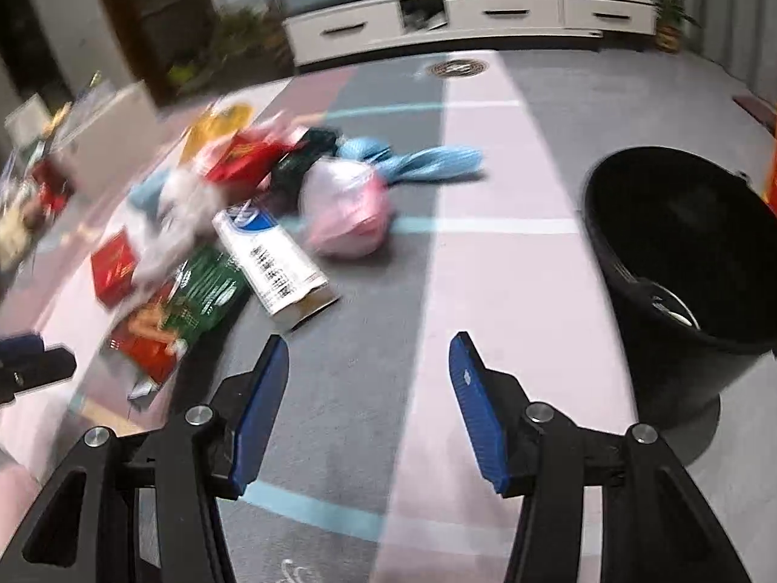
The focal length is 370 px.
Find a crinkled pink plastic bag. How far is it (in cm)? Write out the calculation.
Location: (346, 208)
Opposite edges: (339, 256), (350, 160)
Span in pixels = √((350 − 339)² + (256 − 160)²) = 97 px
Physical span ≈ 6.6 cm
Depth = focal length × physical span ÷ span in pixels = 370 × 6.6 ÷ 97 = 25.2 cm
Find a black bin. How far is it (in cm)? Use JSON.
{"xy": [658, 205], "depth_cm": 30.1}
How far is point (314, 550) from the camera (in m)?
0.138
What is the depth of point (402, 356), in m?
0.211
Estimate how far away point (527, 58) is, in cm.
156.9
